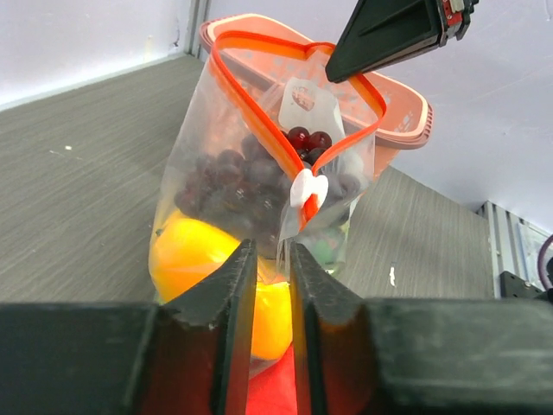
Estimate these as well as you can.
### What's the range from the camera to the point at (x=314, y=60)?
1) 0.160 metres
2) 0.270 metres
2)

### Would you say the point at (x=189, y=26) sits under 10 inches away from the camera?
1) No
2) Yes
1)

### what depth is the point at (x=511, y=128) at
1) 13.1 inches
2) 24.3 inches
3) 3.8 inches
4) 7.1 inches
2)

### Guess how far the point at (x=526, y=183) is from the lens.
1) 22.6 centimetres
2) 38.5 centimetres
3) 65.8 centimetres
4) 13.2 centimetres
3)

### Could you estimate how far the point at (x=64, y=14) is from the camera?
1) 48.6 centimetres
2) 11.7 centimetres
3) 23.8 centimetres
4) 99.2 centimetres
1)

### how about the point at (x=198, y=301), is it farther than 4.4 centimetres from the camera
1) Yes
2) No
1)

